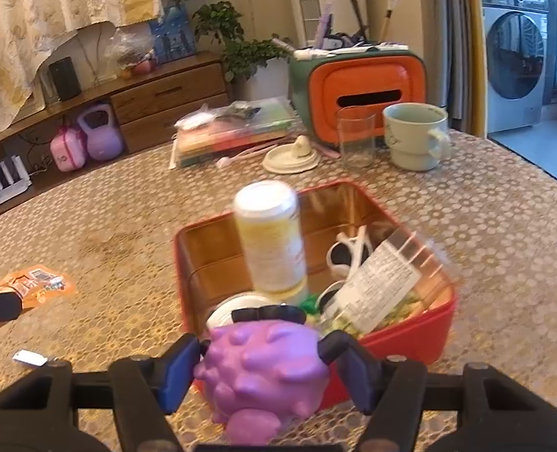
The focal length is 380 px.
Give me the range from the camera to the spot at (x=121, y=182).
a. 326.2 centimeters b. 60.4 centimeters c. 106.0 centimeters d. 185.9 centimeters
b
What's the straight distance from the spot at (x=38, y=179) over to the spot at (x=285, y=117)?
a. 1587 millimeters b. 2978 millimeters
a
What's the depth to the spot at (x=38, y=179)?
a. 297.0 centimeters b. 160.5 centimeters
b
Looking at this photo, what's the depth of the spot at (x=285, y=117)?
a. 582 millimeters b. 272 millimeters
a
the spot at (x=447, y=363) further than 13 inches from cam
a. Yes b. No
b
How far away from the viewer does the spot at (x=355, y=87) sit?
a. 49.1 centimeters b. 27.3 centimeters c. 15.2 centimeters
a
